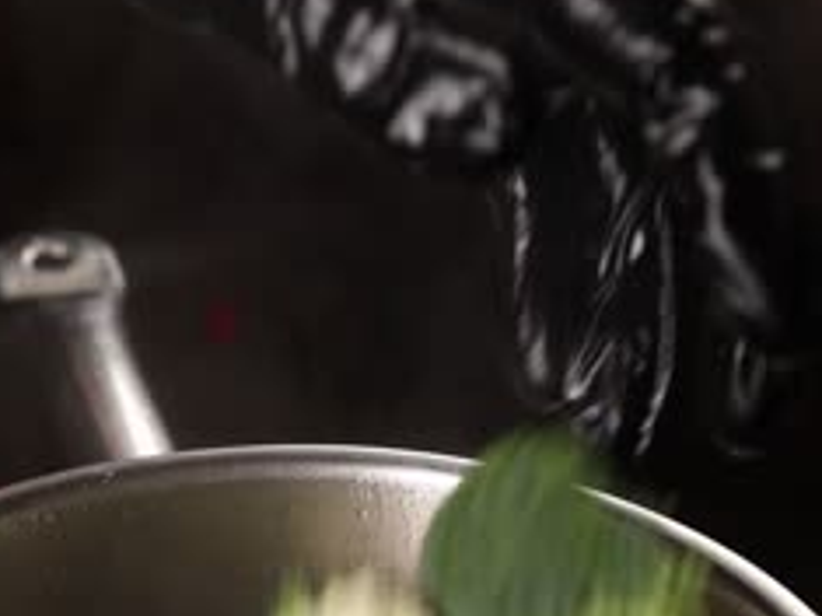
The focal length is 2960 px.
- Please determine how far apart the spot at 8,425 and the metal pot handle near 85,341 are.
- 16.8 cm
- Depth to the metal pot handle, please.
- 79.1 cm
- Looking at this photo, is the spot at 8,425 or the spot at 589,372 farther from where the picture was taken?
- the spot at 8,425
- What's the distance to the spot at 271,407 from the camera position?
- 99.2 cm
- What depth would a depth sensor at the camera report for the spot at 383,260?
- 98.4 cm
